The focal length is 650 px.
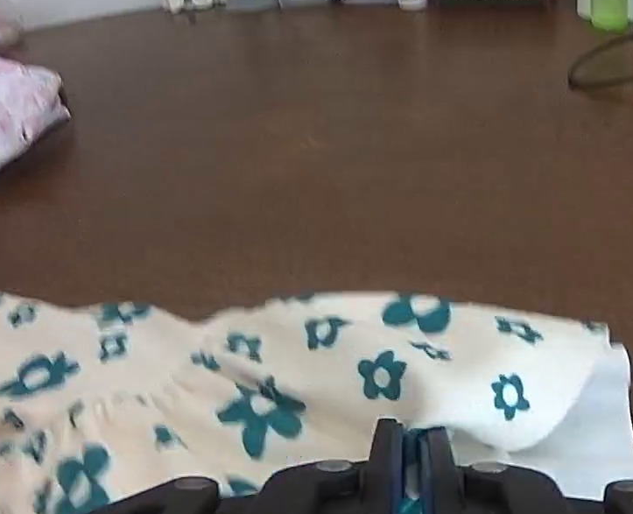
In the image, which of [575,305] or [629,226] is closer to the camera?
[575,305]

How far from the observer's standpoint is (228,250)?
32.0cm

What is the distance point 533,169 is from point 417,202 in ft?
0.220

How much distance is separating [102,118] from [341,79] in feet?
0.648

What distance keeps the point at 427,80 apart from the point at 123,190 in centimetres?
21.8

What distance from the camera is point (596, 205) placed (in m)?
0.294

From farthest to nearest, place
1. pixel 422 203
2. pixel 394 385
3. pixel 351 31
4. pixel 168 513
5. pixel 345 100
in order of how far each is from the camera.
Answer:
pixel 351 31 > pixel 345 100 > pixel 422 203 > pixel 394 385 > pixel 168 513

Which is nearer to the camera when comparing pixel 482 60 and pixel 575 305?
pixel 575 305

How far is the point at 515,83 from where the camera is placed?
414mm

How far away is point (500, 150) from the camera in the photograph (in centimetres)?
35.0

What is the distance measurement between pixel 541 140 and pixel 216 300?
20.1cm

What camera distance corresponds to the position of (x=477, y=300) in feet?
0.845

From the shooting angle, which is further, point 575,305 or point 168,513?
point 575,305

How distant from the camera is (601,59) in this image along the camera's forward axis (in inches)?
16.94

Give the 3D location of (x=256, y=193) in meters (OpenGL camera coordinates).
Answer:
(-0.033, 0.035, -0.358)

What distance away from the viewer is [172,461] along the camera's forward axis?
17.4 cm

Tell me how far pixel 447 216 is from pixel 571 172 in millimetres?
75

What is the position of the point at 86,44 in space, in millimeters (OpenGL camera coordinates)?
(-282, 253, -722)

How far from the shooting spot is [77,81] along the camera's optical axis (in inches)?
23.92

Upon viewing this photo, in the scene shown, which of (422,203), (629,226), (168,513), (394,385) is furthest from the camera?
(422,203)

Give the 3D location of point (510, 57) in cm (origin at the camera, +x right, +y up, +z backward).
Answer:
(14.1, 15.0, -45.4)

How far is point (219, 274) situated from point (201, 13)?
50.9cm

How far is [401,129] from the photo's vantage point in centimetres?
38.8
